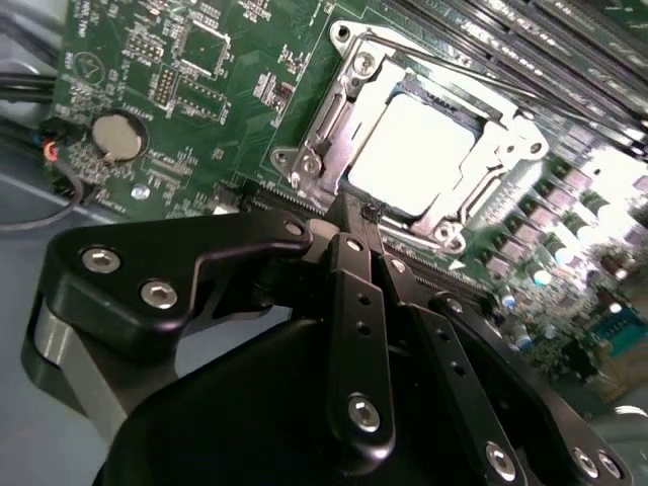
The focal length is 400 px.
If the arms must not cross, with one working from the image's left and the other from its right, which object goes to the left arm, the round coin battery seen at [112, 135] or the small flat square cpu seen at [411, 152]?
A. the round coin battery
B. the small flat square cpu
-> A
If only the left half of the picture were kept, would the part of the green motherboard seen at [183, 90] be cropped out?
A. yes
B. no
-> B
Rotate the picture 90 degrees clockwise. Does the small flat square cpu seen at [411, 152] end up above or below the round coin battery seen at [112, 135]?
A. above
B. below
-> B
